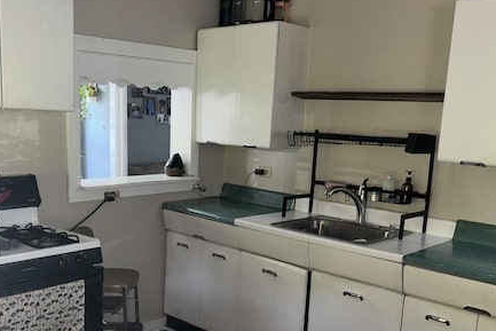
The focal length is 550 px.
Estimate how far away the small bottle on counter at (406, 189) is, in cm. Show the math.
Edges: (411, 170), (400, 203)
Actual span ≈ 19.1 cm
Span in the image = √((411 - 400)² + (203 - 170)²) = 35 px
Distance from the camera = focal length · actual span / span in the image = 550 · 19.1 / 35 = 300.1 cm
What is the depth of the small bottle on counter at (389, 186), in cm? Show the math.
Edges: (388, 172), (388, 202)
Actual span ≈ 17.3 cm
Span in the image = 202 - 172 = 30 px
Distance from the camera = focal length · actual span / span in the image = 550 · 17.3 / 30 = 317.2 cm
